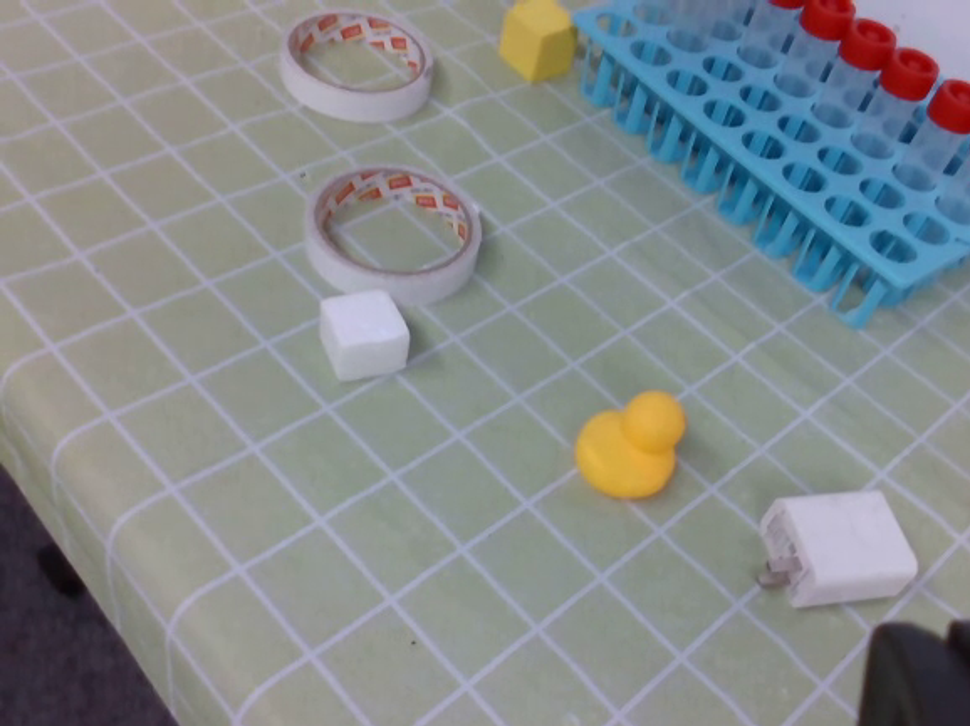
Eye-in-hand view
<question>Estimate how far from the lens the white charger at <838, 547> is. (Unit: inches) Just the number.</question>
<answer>17.6</answer>
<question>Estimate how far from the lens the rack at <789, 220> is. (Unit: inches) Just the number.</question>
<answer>23.1</answer>
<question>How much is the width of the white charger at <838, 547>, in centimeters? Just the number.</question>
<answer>6.1</answer>
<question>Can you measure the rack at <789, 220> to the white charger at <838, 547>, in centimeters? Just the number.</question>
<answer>22.1</answer>
